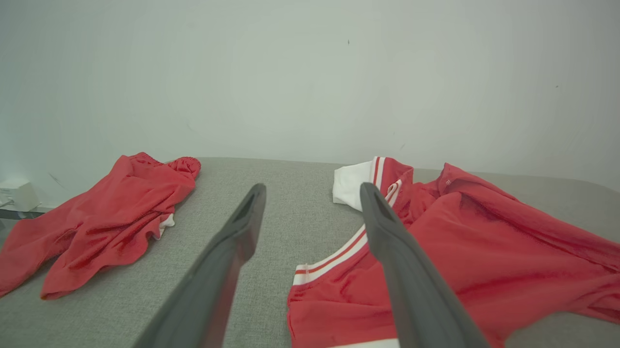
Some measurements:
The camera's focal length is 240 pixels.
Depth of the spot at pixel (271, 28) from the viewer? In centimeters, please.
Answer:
51.6 cm
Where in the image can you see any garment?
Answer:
(484, 260)
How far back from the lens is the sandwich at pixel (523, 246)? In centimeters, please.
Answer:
This photo doesn't show any sandwich.
